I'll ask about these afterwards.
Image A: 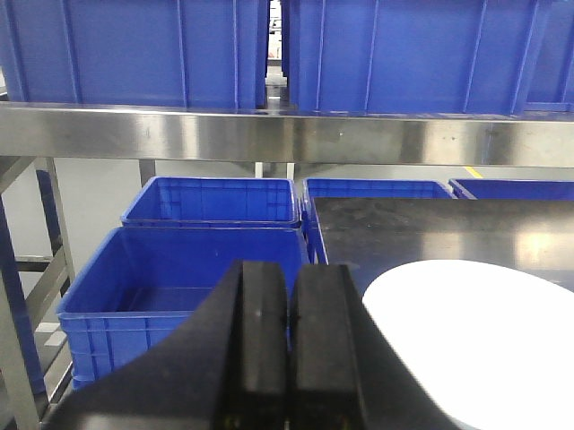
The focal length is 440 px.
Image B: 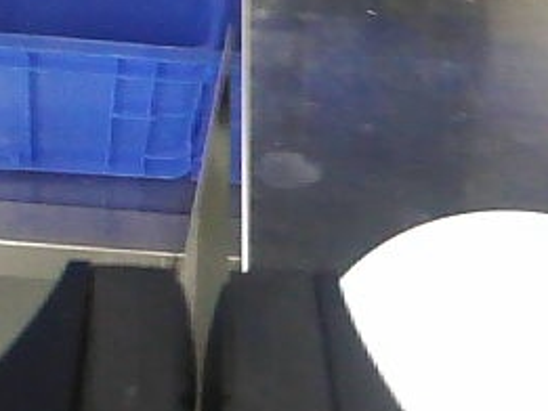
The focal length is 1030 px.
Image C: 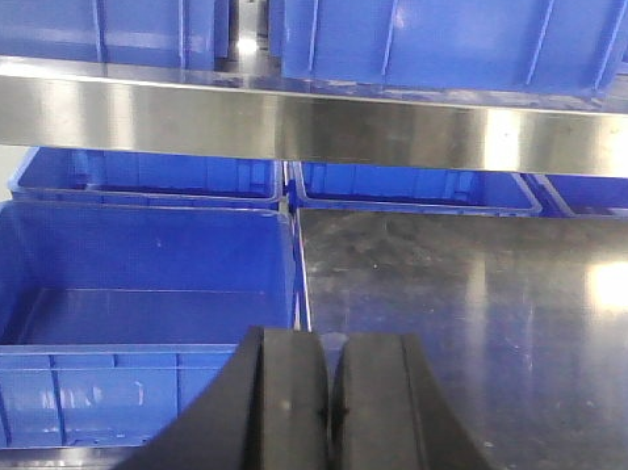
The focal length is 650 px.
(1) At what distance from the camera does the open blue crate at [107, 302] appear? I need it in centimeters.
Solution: 101.2 cm
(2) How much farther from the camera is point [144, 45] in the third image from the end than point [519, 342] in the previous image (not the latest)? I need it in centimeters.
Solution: 17.4 cm
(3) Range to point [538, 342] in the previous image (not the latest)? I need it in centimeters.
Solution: 37.1 cm
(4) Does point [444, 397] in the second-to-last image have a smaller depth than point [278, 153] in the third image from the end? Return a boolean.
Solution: True
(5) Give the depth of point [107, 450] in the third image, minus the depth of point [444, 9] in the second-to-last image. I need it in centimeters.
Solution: 34.0 cm
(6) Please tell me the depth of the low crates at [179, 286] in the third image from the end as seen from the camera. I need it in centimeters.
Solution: 104.3 cm
